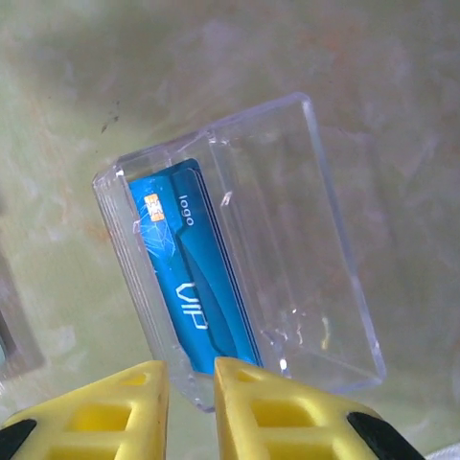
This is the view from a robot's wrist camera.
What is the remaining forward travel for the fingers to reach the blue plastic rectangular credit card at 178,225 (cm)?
6.3
